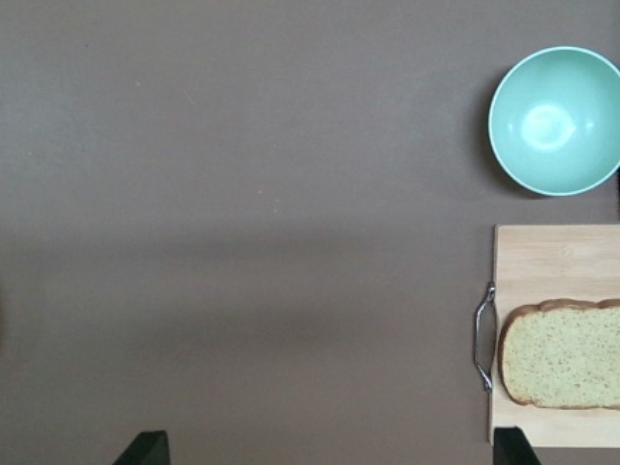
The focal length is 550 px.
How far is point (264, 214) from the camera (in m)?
0.566
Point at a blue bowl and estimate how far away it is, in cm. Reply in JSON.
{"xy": [562, 114], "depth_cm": 53.1}
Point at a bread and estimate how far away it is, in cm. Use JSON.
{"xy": [569, 352], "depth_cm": 55.9}
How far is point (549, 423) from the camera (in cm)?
57.7
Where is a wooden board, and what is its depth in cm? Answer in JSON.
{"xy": [619, 260], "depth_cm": 55.2}
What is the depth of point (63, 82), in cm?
55.4
